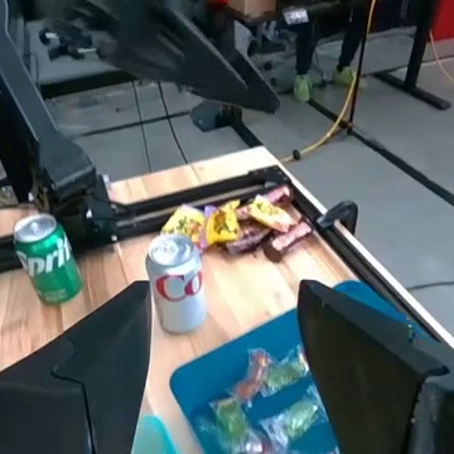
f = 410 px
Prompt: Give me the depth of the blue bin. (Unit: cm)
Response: Approximately 43.8 cm.

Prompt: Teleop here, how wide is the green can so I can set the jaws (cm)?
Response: Approximately 6.5 cm.

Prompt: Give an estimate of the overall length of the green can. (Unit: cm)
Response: Approximately 12.7 cm.

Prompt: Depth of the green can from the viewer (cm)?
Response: Approximately 52.1 cm.

